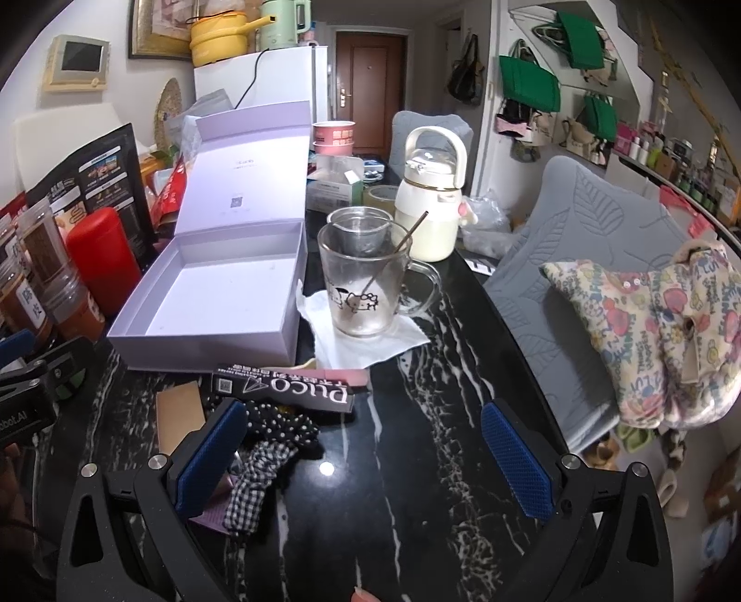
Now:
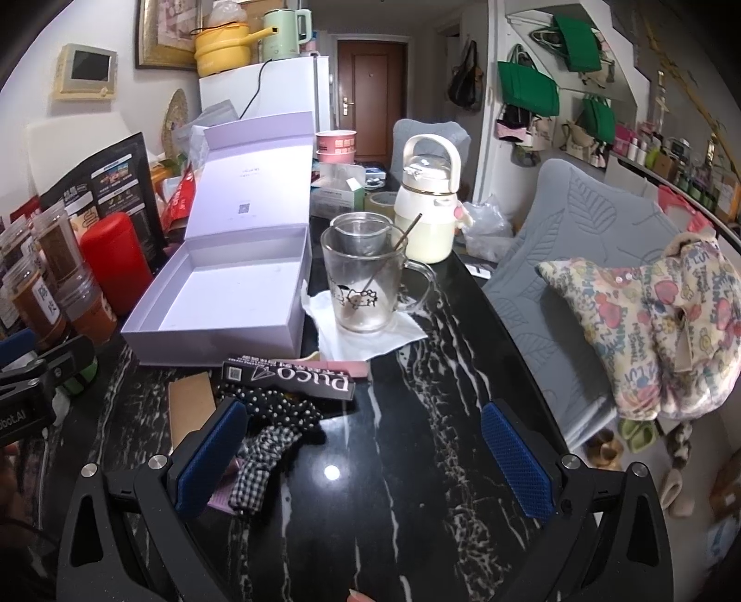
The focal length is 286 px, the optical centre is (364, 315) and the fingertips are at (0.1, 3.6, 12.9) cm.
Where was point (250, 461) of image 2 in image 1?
[244, 481]
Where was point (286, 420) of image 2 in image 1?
[281, 436]
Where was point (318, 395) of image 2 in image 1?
[315, 408]
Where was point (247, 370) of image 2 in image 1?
[238, 382]
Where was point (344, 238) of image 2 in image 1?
[343, 235]
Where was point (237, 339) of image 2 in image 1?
[228, 345]
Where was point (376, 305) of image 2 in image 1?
[376, 309]
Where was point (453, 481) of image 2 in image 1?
[457, 497]
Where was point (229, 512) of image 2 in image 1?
[223, 532]
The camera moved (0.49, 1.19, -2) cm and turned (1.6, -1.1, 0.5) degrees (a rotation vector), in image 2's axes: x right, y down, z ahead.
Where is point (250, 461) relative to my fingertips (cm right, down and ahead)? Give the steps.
In image 1: (244, 481)
Lens distortion: too large to triangulate
Depth by eye ≈ 18.2 cm
Right of the camera ≈ -8.6 cm
Down from the camera ≈ 11.0 cm
From the fingertips = (right, down, depth) - fingertips = (-8.6, 11.0, 18.2) - (0.1, 3.6, 12.9) = (-8.7, 7.4, 5.3) cm
Between the fingers? no
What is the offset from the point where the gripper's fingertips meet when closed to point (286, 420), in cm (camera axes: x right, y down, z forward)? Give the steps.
In image 1: (281, 436)
Lens distortion: too large to triangulate
Depth by eye ≈ 21.5 cm
Right of the camera ≈ -6.3 cm
Down from the camera ≈ 8.5 cm
From the fingertips = (right, down, depth) - fingertips = (-6.3, 8.5, 21.5) - (0.1, 3.6, 12.9) = (-6.4, 4.9, 8.6) cm
Between the fingers? no
